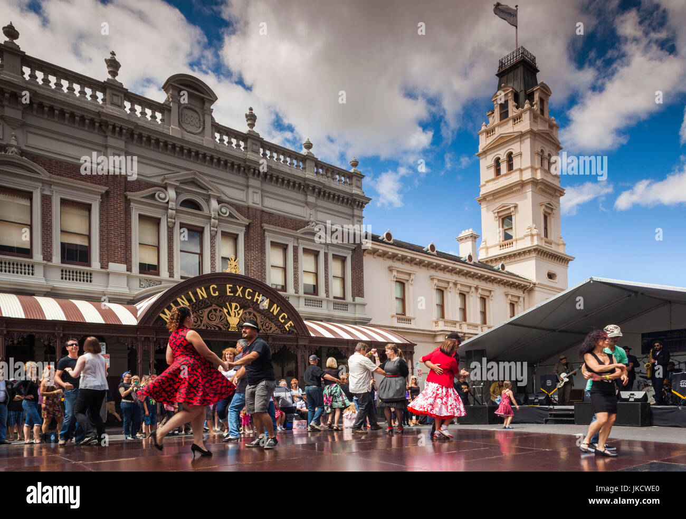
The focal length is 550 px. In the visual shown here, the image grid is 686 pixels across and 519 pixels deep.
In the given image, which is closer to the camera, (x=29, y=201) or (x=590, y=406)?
(x=590, y=406)

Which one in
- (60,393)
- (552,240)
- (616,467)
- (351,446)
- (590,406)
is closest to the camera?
(616,467)

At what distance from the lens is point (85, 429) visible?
920 cm

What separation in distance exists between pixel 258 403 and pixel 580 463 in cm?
417

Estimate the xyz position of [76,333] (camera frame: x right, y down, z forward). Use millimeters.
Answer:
(-7067, 1964, 14570)

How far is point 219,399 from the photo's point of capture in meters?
6.64

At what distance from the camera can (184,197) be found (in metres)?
20.0

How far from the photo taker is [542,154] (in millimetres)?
42281

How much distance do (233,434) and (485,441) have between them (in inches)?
165

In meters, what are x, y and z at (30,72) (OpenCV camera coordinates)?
(-9.91, -5.93, 17.44)

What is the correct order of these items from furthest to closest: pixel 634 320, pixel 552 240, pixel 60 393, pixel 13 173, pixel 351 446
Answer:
pixel 552 240 > pixel 634 320 > pixel 13 173 > pixel 60 393 > pixel 351 446

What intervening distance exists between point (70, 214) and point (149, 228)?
2.63 metres

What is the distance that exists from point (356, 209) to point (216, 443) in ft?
60.3

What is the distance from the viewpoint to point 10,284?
15516mm

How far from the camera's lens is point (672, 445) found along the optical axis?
8.21m

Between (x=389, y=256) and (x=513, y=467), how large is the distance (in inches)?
866

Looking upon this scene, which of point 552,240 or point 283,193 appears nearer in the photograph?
point 283,193

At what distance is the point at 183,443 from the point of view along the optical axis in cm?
914

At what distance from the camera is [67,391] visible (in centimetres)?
961

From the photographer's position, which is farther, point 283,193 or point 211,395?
point 283,193

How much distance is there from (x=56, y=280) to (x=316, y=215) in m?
11.2

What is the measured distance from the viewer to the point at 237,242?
70.2 feet

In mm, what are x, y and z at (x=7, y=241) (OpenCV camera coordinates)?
(-9772, -514, 16000)
